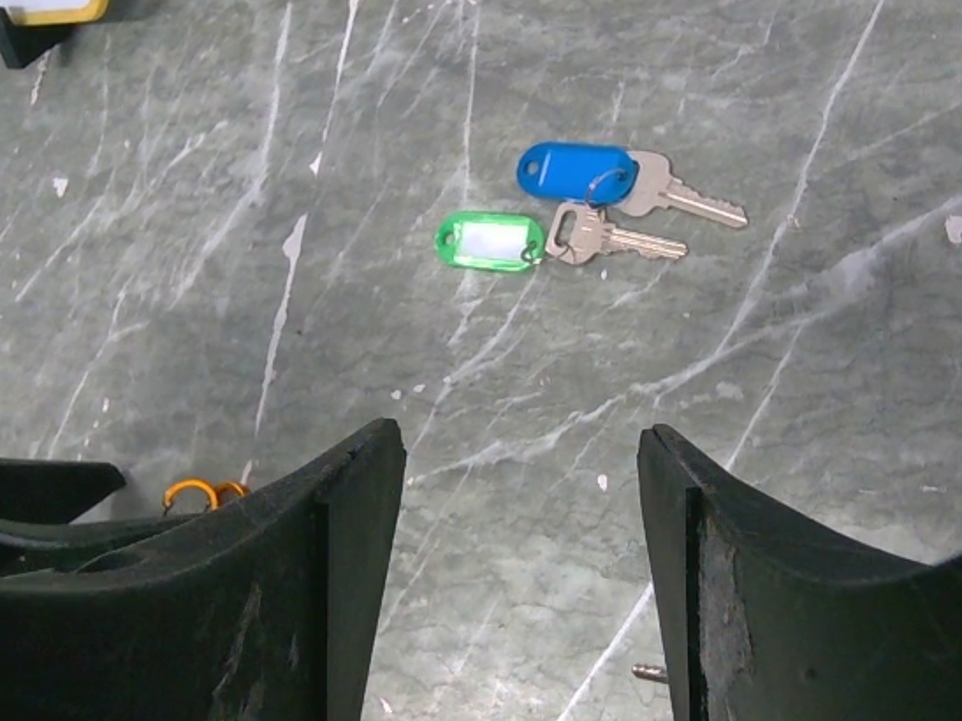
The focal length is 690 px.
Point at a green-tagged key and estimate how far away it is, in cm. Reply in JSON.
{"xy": [472, 238], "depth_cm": 27.6}
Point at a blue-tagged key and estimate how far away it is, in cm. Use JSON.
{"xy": [590, 173], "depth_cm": 25.8}
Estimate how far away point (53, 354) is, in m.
0.366
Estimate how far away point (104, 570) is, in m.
0.074
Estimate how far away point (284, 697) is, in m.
0.083
